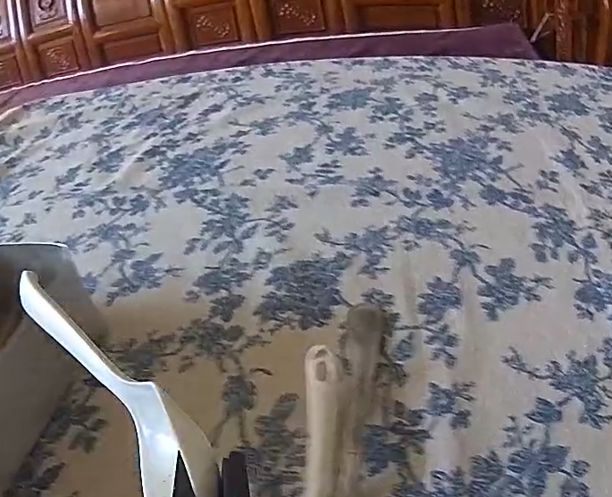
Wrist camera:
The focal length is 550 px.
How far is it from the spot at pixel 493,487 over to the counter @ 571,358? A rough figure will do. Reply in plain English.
Measured in 3D, the distance from the spot at pixel 493,487 to the counter @ 571,358 is 0.09 m.

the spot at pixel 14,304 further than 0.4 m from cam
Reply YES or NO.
NO

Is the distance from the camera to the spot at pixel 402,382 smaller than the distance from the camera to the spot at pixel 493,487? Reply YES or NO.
NO

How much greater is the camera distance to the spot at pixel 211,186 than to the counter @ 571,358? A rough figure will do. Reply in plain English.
The camera's distance to the spot at pixel 211,186 is greater than its distance to the counter @ 571,358 by 0.18 m.

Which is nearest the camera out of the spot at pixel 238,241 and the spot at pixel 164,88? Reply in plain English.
Of the spot at pixel 238,241 and the spot at pixel 164,88, the camera is closer to the spot at pixel 238,241.

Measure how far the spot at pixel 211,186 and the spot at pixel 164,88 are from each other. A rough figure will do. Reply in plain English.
The straight-line distance between the spot at pixel 211,186 and the spot at pixel 164,88 is 0.32 m.

